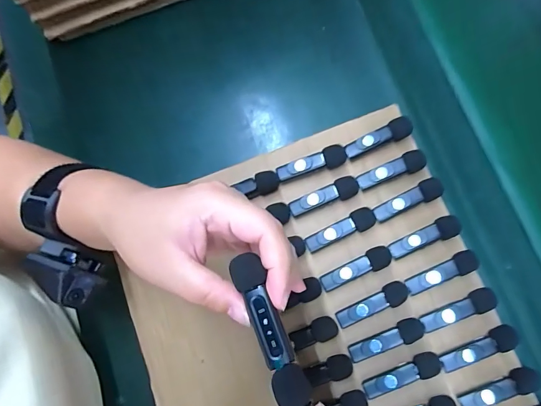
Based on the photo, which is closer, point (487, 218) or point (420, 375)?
point (420, 375)

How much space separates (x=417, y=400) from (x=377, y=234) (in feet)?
0.473

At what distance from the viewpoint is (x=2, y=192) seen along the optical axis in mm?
308

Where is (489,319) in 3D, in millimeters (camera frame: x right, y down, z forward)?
(184, 97, 261)

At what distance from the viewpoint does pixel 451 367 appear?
9.98 inches

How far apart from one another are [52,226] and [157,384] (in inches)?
5.99

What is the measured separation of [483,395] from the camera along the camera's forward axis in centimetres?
24.0

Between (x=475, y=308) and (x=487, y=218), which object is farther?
(x=487, y=218)

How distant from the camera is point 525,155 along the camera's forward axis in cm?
33.3

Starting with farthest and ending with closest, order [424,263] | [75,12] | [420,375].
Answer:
1. [75,12]
2. [424,263]
3. [420,375]

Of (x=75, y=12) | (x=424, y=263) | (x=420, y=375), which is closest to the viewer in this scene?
(x=420, y=375)

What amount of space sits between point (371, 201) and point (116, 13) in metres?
0.325

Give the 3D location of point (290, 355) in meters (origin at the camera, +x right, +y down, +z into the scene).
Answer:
(0.011, 0.083, 0.183)

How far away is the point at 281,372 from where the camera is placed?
179 mm

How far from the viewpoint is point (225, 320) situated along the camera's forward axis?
0.315 meters

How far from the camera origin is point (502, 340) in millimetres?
250

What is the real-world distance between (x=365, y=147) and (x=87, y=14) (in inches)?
12.21

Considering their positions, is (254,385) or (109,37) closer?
(254,385)

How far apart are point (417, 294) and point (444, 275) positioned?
0.093 ft

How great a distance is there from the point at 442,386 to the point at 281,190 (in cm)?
22.2

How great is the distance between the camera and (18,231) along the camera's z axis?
321 mm

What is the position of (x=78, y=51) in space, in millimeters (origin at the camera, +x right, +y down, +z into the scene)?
(-196, -157, 424)

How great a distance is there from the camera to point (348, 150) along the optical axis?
12.61 inches
